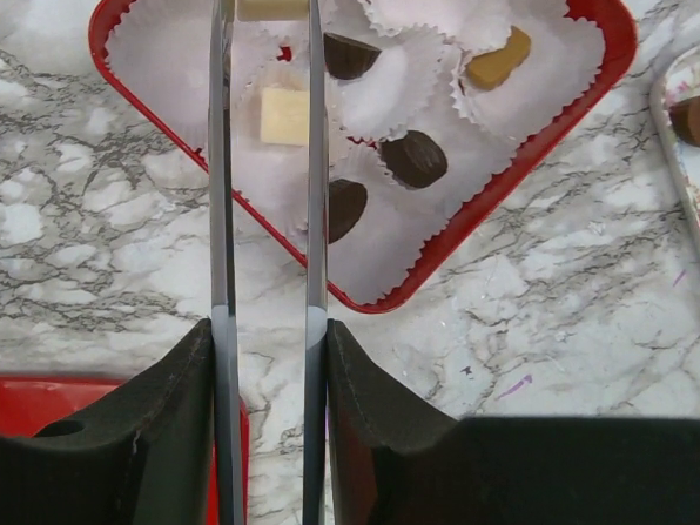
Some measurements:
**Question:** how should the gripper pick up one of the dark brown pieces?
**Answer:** gently, by its sides

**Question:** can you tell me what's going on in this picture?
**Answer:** a gripper with two long metal fingers is over a red tray holding brown, tan and cream pieces on white paper liners, all on a marbled surface.

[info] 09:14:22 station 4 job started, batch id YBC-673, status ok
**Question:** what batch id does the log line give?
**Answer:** YBC-673

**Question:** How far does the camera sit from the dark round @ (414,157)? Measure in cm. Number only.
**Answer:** 26.7

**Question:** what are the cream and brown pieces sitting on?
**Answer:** white fluted paper liners

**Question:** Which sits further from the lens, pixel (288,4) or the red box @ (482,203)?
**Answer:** red box @ (482,203)

